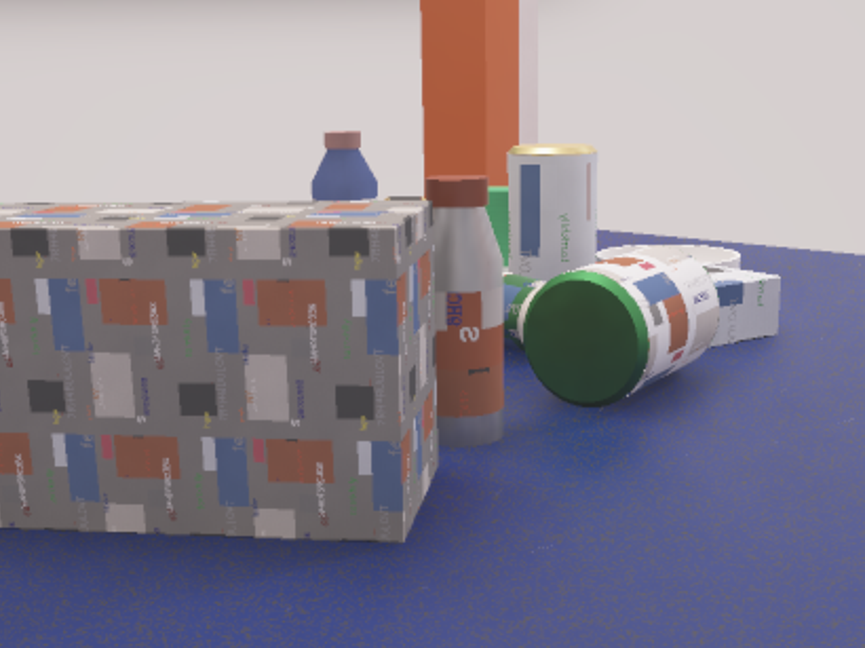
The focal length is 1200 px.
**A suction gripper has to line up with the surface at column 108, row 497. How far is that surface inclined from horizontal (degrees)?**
90 degrees

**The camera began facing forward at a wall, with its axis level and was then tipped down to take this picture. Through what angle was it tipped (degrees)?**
12 degrees

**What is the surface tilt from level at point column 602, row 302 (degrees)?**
90 degrees

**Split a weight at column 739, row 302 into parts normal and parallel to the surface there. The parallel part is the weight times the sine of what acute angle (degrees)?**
90 degrees

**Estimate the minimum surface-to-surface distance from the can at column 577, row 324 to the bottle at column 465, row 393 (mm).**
49 mm

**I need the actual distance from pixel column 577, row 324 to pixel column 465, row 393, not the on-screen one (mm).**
91 mm

